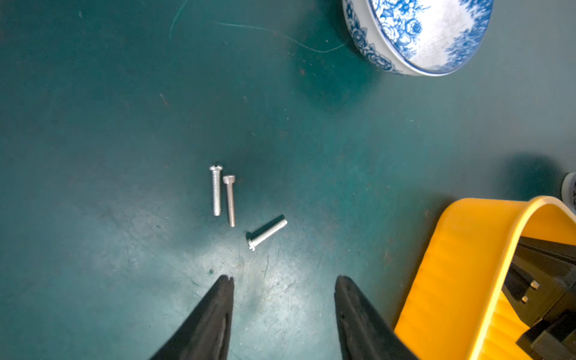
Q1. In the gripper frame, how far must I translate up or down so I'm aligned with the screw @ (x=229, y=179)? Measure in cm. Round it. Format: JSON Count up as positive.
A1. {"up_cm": 2}

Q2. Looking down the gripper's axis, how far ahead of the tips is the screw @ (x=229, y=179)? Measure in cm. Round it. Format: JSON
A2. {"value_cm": 6}

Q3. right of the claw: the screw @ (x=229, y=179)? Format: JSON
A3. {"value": false}

